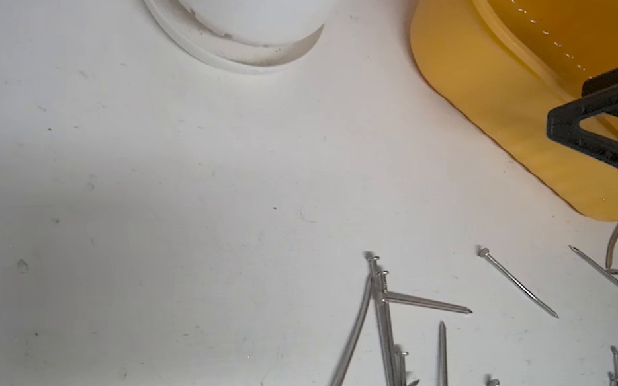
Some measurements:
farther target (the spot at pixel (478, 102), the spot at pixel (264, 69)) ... the spot at pixel (478, 102)
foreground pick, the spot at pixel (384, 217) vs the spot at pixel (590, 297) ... the spot at pixel (384, 217)
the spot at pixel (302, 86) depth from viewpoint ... 0.285m
